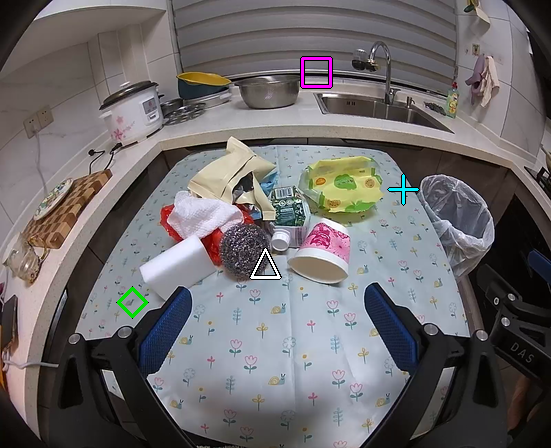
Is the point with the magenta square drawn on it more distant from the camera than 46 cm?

Yes.

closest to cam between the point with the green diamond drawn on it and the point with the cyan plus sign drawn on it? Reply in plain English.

Of the point with the green diamond drawn on it and the point with the cyan plus sign drawn on it, the camera is closer to the point with the green diamond drawn on it.

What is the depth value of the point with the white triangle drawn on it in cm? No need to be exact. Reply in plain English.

The image puts the point with the white triangle drawn on it at a depth of 31 cm.

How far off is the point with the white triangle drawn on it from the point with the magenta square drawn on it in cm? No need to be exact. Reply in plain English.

The straight-line distance between the point with the magenta square drawn on it and the point with the white triangle drawn on it is 107 cm.

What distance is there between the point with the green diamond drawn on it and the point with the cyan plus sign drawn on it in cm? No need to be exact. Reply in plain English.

The straight-line distance between the point with the green diamond drawn on it and the point with the cyan plus sign drawn on it is 60 cm.

